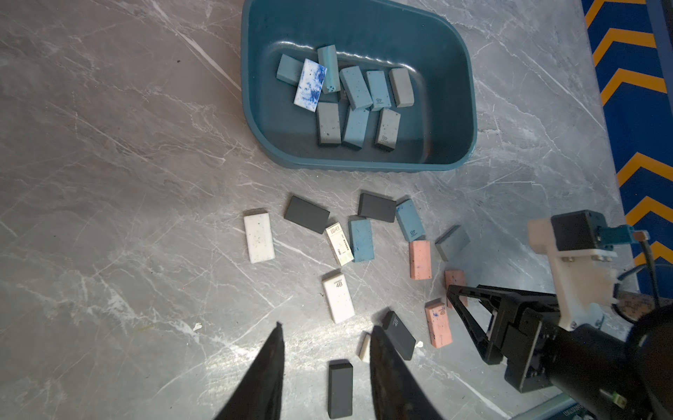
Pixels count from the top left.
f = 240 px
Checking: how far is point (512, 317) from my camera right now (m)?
Roughly 0.21 meters

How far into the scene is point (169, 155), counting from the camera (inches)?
Roughly 9 inches

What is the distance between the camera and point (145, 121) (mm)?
Roughly 225 millimeters

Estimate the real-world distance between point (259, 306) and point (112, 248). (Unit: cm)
Roughly 14 centimeters

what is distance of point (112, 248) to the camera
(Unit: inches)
Roughly 8 inches

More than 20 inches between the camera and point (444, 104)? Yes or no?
No

